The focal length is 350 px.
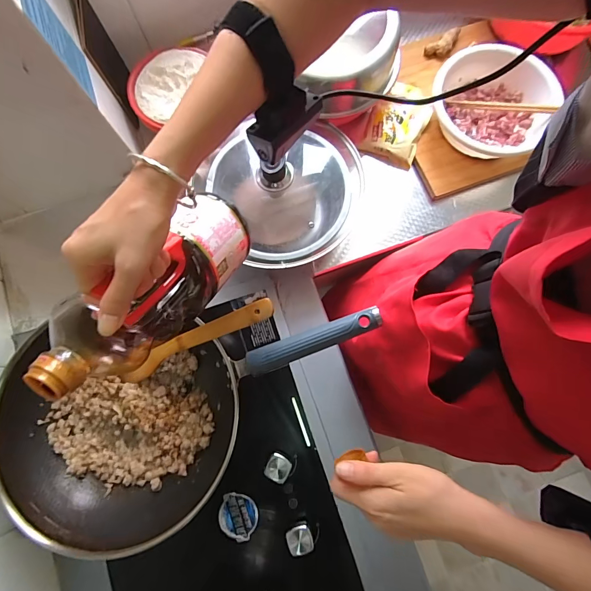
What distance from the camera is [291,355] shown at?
1.506ft

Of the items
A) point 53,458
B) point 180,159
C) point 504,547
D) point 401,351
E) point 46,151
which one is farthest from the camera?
point 46,151

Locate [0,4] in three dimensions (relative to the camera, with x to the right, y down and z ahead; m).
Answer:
(-0.320, -0.316, 0.378)

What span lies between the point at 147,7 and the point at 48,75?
30.3cm

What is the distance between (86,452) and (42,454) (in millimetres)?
55

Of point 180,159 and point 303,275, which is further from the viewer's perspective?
point 303,275

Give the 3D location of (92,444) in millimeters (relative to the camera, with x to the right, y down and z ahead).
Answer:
(-310, 228, 534)

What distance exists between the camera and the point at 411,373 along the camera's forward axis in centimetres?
44.5

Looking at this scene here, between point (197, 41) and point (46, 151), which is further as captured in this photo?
point (197, 41)

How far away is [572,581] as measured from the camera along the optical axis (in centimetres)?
26.9

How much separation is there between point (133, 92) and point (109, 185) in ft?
0.603

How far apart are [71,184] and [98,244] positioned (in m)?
0.549

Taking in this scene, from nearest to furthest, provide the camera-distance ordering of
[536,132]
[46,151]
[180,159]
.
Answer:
[180,159] → [46,151] → [536,132]

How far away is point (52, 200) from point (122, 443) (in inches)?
19.07

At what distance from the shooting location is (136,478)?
1.700 ft

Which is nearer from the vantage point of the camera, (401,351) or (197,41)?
(401,351)

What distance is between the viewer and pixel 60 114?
52.1cm

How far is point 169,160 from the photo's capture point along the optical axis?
0.235 m

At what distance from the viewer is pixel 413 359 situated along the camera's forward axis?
43.7 cm

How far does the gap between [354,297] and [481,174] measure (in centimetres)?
35.8

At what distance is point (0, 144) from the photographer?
0.537 meters

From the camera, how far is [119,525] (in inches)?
19.24

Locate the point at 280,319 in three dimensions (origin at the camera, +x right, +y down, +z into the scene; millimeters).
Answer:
(-27, 45, 645)
